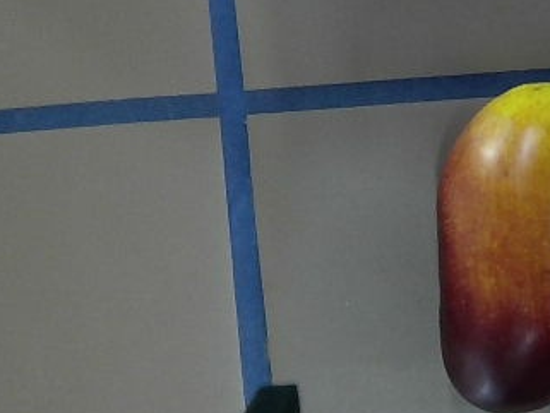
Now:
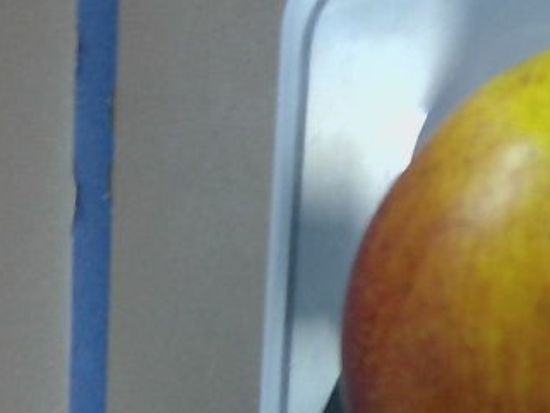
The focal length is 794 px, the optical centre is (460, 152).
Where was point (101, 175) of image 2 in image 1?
out of view
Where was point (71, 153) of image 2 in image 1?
out of view
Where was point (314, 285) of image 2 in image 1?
out of view
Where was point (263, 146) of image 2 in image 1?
out of view
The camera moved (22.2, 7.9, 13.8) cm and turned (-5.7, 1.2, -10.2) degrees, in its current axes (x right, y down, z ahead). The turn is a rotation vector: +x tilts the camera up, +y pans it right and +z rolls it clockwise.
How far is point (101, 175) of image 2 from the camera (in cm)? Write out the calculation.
Match in image 1: out of view, so can't triangulate
Depth by eye: about 19.7 cm
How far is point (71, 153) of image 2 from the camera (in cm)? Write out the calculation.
Match in image 1: out of view, so can't triangulate
Depth by eye: about 19.6 cm
